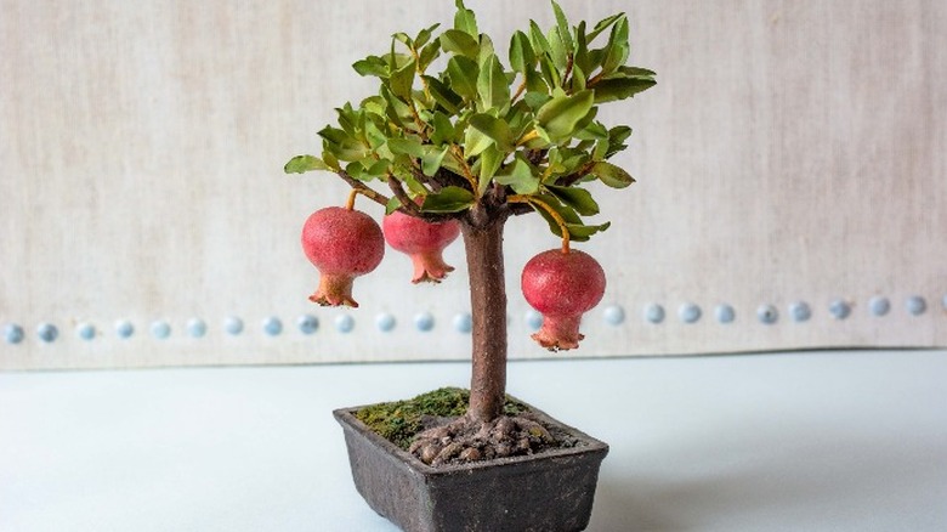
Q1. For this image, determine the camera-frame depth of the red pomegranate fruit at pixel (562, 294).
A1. 78 centimeters

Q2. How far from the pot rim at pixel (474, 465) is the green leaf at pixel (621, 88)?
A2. 17 centimeters

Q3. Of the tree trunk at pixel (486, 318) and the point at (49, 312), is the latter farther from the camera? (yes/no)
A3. yes

